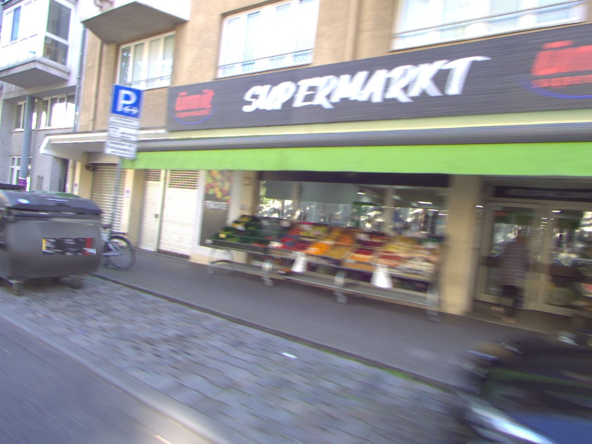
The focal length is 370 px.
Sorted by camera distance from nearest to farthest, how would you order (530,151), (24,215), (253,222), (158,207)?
(530,151)
(24,215)
(253,222)
(158,207)

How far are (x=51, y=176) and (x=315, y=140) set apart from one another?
15.3 m

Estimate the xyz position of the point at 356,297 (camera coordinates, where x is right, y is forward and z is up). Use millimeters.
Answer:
(1192, 7025, -1411)

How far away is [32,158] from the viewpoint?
17.1 metres

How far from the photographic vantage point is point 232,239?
322 inches

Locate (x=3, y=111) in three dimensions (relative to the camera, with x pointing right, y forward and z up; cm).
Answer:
(-1392, 1829, 506)

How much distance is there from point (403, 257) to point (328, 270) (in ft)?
6.53

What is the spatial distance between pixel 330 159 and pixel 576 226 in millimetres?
20801

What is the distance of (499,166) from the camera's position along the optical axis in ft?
13.0

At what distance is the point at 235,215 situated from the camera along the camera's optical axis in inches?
366

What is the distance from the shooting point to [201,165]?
6688 mm

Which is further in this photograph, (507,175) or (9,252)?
(9,252)

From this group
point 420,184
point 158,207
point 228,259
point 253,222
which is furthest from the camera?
point 158,207

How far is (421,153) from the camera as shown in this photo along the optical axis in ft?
14.6

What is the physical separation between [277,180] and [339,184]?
1.68 meters

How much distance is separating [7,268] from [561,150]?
7.17 meters

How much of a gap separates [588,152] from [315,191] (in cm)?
811

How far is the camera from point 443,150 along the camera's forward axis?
14.1ft

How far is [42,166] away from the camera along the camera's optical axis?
16.6 meters

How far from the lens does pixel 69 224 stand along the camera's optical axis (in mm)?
5774

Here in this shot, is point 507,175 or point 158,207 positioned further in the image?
point 158,207

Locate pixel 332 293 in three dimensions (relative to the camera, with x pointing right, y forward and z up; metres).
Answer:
(0.74, 7.28, -1.39)

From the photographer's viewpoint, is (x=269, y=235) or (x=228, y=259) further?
(x=228, y=259)
